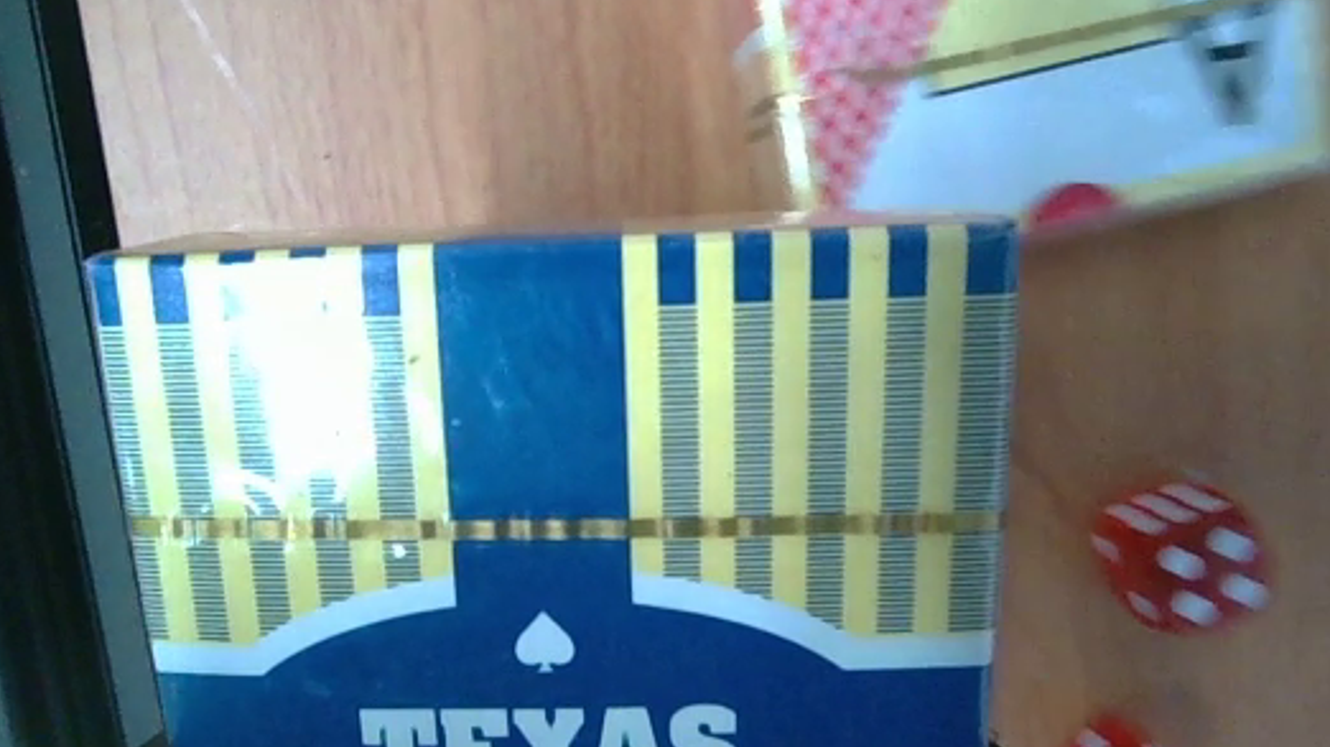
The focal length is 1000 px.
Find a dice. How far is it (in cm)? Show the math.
Location: (1180, 554)
Endpoints: (1153, 489), (1214, 629)
Size in the image = √((1214 − 1153)² + (629 − 489)²) = 153 px
Actual size ≈ 2.1 cm
Distance from the camera = focal length × actual size / size in the image = 1000 × 2.1 / 153 = 13.7 cm
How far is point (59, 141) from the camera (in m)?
0.151
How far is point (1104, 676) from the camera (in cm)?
15.4
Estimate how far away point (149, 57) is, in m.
0.139
